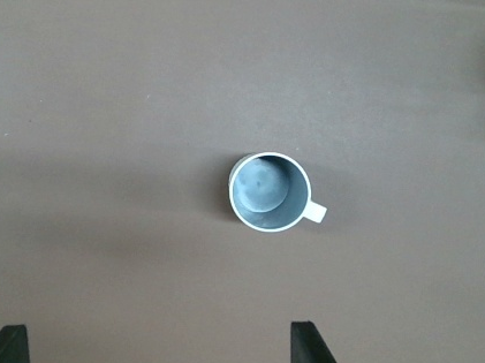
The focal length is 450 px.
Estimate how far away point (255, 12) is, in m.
0.530
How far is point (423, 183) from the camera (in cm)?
53.4
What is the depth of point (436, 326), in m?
0.543
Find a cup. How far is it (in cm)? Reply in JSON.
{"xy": [268, 183], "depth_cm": 53.9}
